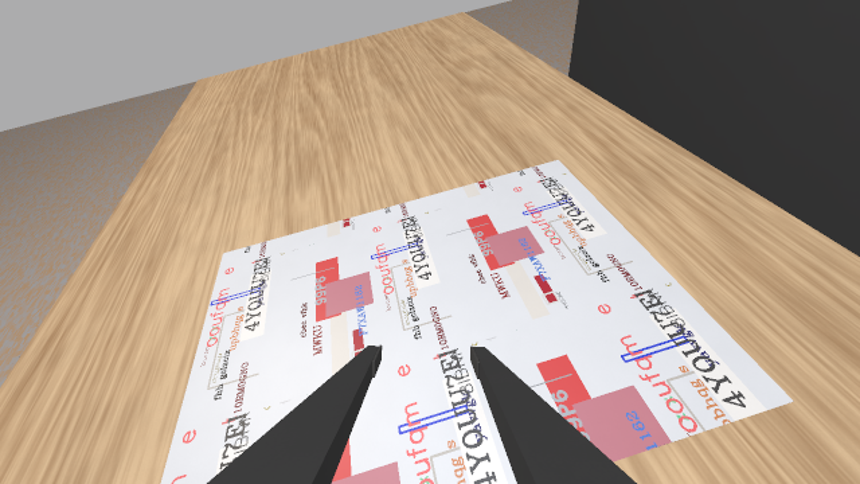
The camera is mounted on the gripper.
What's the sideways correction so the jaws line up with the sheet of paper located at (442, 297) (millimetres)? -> 10 millimetres right.
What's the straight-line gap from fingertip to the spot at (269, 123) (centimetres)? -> Roughly 41.1 centimetres.
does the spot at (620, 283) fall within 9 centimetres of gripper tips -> No.
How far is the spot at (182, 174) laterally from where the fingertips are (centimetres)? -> 28.2 centimetres left.
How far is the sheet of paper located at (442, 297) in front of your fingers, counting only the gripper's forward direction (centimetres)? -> Roughly 5.1 centimetres.
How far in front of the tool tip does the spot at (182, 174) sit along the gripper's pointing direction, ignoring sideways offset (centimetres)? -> Roughly 22.3 centimetres.
